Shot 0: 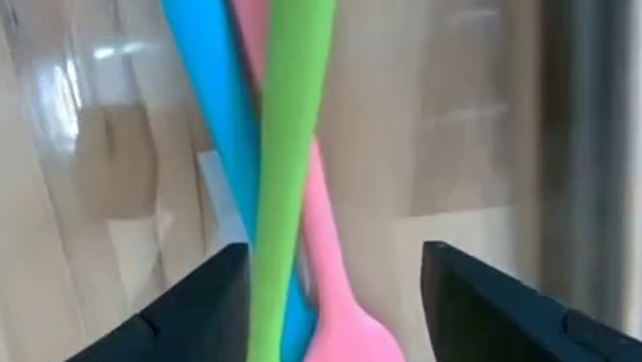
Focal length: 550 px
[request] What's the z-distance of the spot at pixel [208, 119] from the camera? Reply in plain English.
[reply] 163 mm from the camera.
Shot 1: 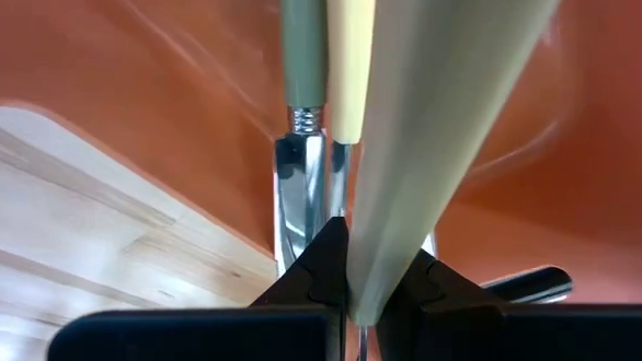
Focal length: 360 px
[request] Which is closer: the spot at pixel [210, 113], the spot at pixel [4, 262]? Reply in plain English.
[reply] It's the spot at pixel [210, 113].
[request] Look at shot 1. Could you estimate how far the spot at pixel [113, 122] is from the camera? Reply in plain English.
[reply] I'd say 101 mm.
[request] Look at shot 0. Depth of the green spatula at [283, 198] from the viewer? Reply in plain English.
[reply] Its depth is about 163 mm.
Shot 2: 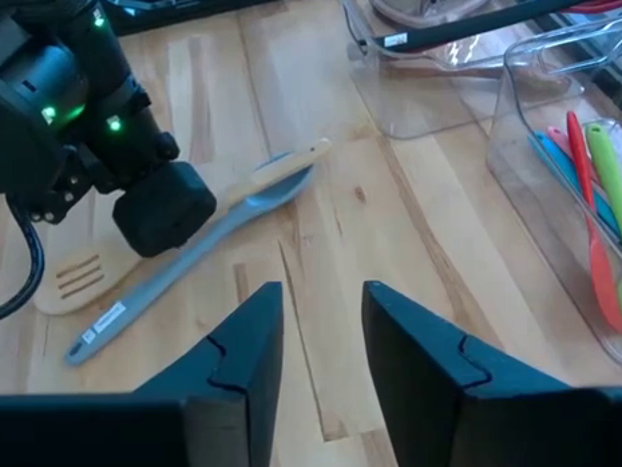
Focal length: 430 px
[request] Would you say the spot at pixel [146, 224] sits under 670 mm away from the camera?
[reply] Yes
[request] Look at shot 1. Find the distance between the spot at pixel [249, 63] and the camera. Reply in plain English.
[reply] It's about 133 mm away.
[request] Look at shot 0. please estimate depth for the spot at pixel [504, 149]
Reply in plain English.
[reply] About 189 mm.
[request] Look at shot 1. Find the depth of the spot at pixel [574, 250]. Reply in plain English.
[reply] 138 mm.
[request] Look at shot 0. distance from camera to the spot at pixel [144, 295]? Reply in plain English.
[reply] It's roughly 178 mm from the lens.
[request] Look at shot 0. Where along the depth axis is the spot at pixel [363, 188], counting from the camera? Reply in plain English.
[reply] I'd say 182 mm.
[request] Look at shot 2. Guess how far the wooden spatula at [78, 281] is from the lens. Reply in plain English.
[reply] Approximately 382 mm.
